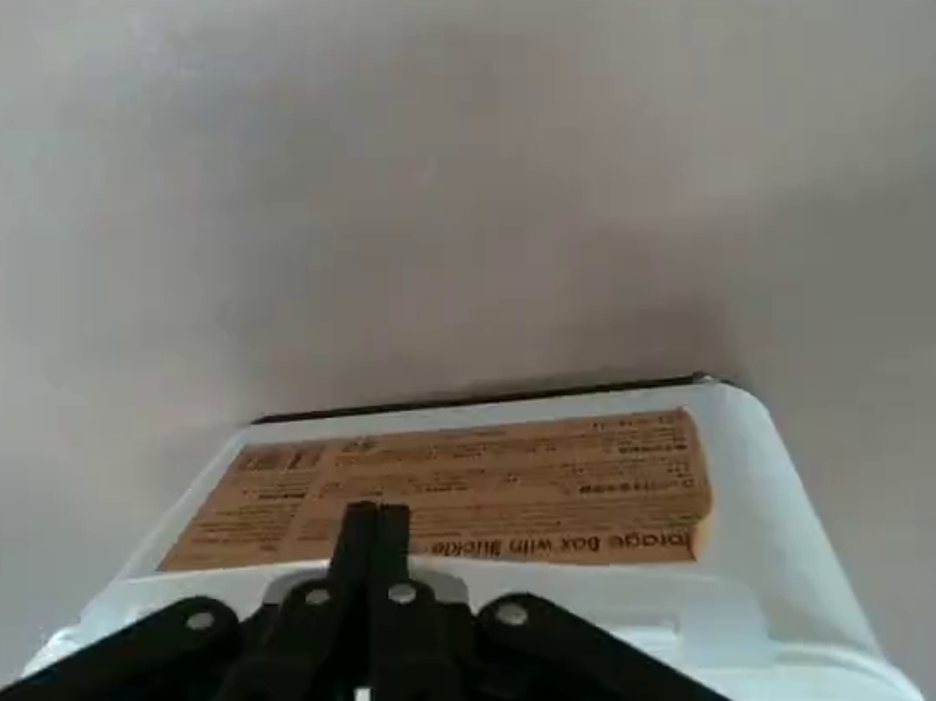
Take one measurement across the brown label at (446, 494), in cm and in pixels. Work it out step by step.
Actual size ≈ 15.2 cm
Edges: (202, 504), (709, 484)
Apparent size = √((709 − 202)² + (504 − 484)²) = 507 px
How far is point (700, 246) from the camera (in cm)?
19.8
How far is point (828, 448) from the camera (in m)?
0.221
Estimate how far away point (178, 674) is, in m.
0.095
